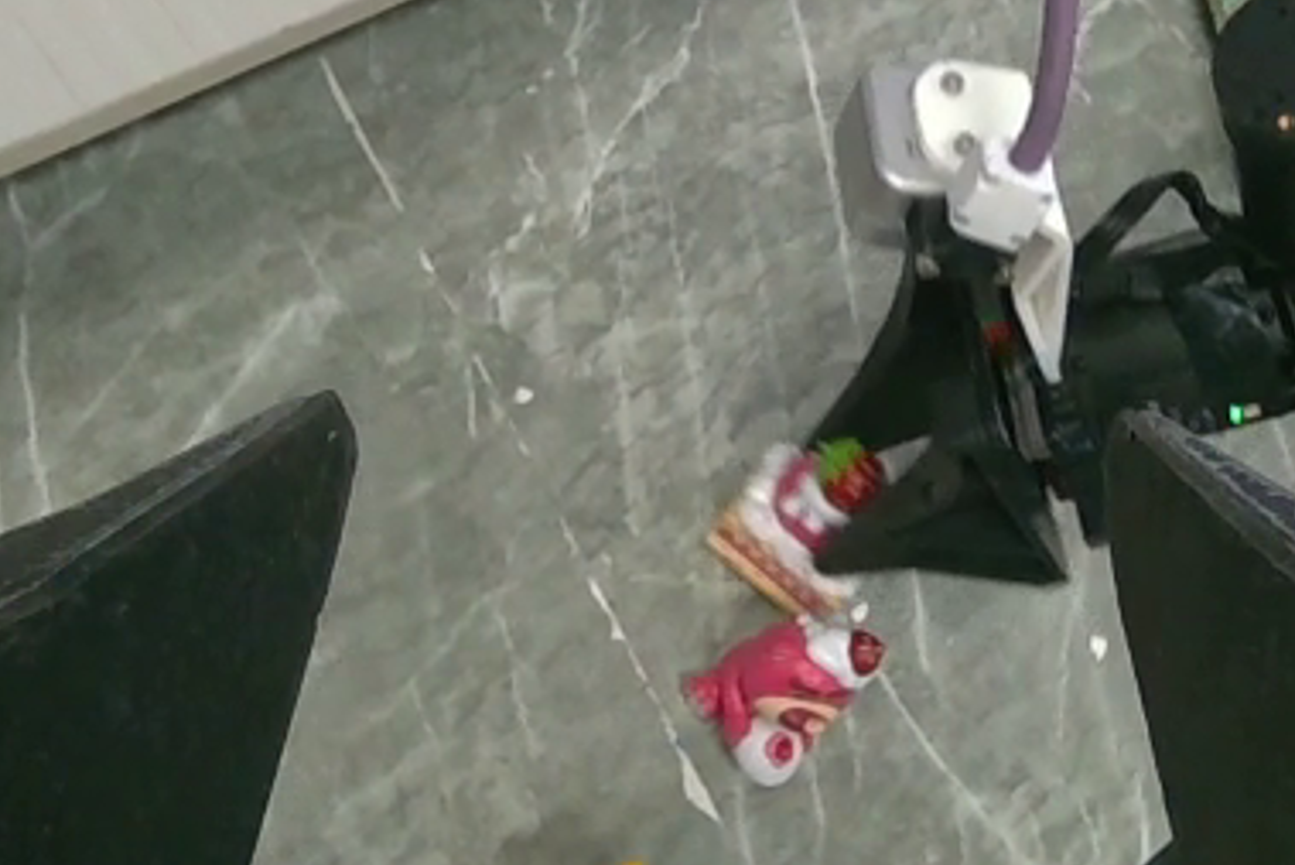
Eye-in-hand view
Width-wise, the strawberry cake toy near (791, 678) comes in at 3.3 cm.
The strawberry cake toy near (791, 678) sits 40.3 cm from the camera.
